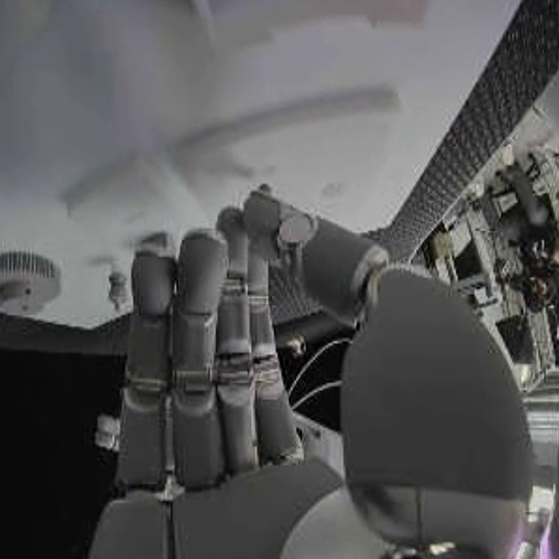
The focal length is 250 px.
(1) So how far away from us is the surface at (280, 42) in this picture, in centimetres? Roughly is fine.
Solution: Maybe 8 centimetres.
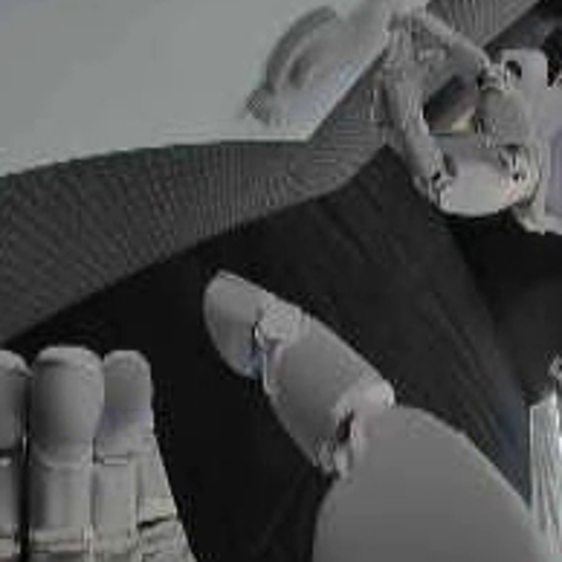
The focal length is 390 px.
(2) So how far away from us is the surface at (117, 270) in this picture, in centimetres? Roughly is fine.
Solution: Maybe 34 centimetres.
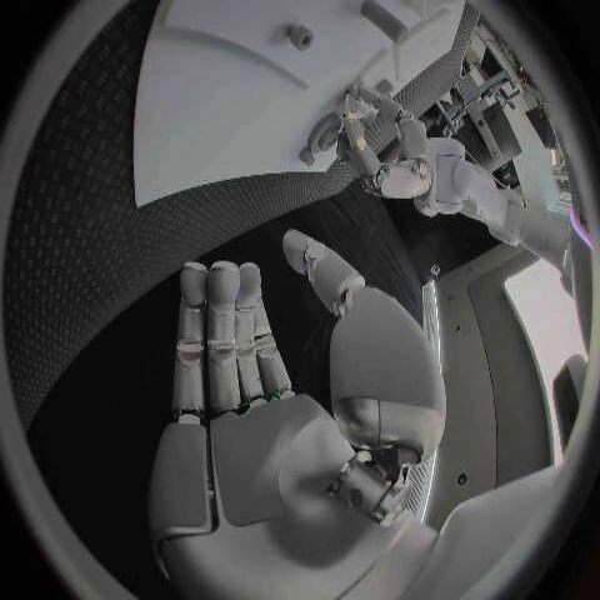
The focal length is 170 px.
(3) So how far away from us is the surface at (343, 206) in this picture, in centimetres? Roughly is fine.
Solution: Maybe 145 centimetres.
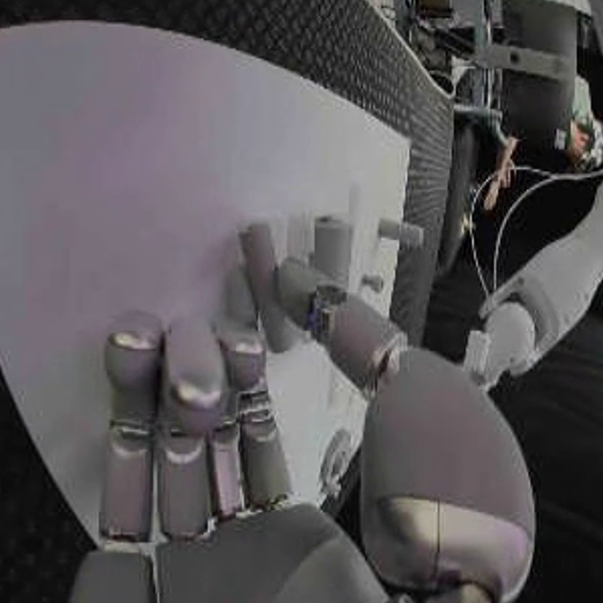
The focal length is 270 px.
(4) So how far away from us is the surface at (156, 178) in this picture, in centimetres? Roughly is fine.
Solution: Maybe 9 centimetres.
